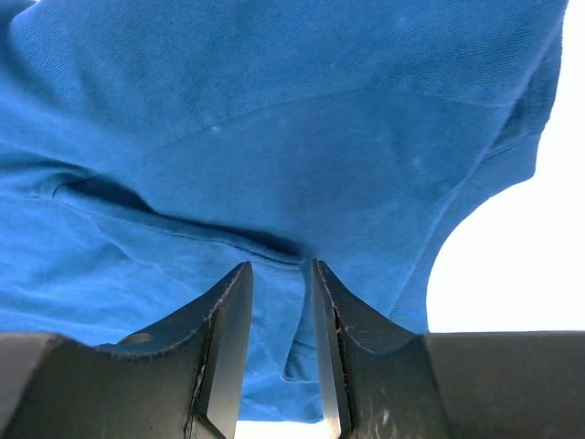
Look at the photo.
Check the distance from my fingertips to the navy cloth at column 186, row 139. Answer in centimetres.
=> About 6.8 cm
